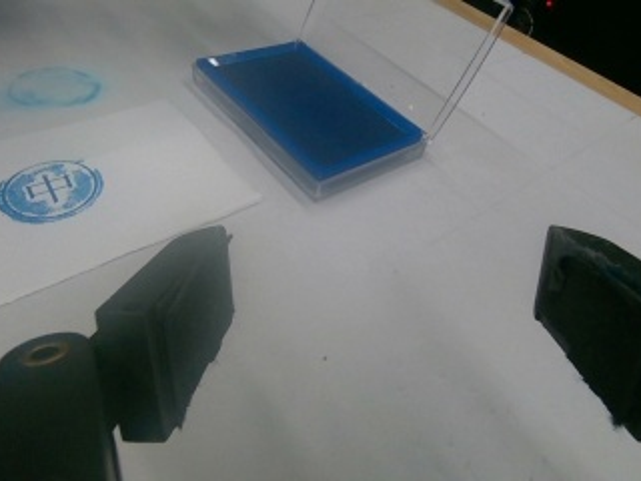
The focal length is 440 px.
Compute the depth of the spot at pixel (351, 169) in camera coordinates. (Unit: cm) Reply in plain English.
Seen from the camera, the spot at pixel (351, 169) lies at a depth of 23.5 centimeters.

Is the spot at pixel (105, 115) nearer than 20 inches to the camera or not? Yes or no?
Yes.

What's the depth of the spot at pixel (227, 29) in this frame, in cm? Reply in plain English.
Seen from the camera, the spot at pixel (227, 29) lies at a depth of 35.6 centimeters.

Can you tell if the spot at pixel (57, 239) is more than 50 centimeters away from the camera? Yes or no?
No.

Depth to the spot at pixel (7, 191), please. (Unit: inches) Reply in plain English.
The spot at pixel (7, 191) appears at a camera distance of 8.4 inches.

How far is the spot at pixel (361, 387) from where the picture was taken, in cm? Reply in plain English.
The spot at pixel (361, 387) appears at a camera distance of 16.8 centimeters.

